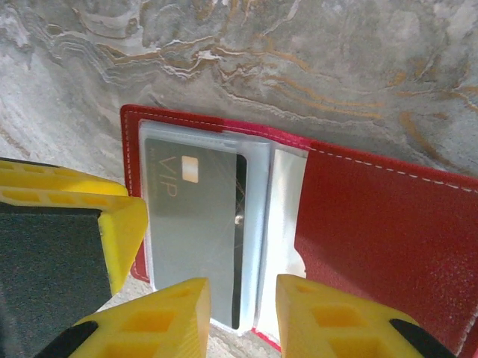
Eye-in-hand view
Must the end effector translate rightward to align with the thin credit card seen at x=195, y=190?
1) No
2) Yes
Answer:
1)
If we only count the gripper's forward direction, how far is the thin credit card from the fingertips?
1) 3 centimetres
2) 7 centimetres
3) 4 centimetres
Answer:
3)
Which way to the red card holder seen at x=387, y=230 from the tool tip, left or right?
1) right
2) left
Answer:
1)
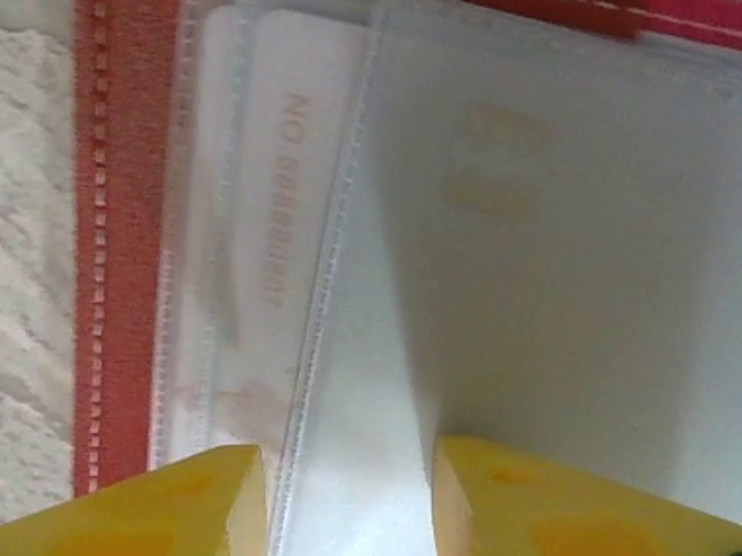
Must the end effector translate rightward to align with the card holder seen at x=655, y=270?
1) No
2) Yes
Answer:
2)
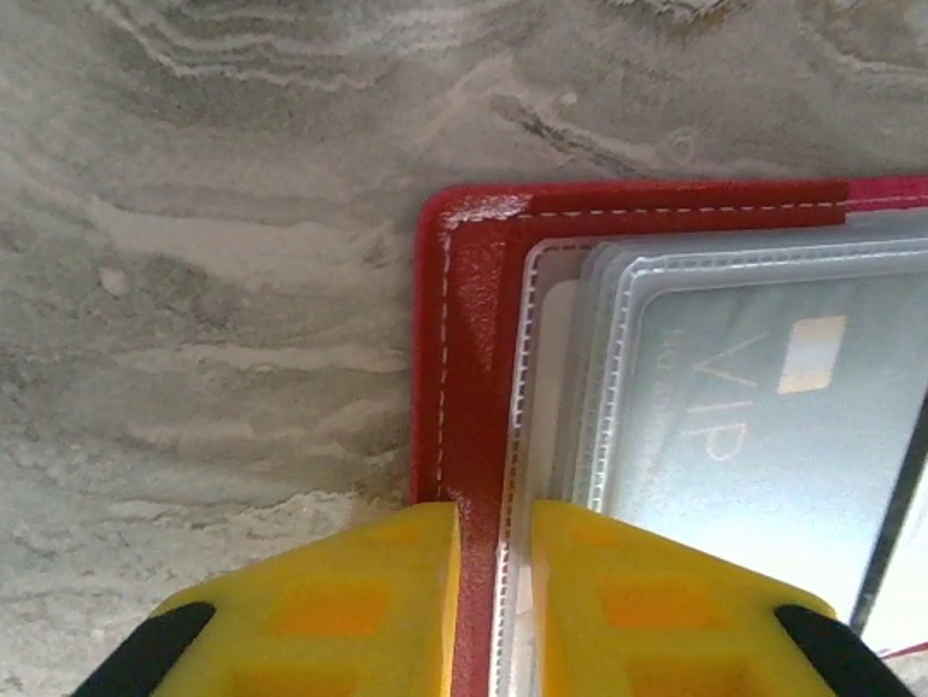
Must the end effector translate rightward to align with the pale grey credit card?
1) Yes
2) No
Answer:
1)
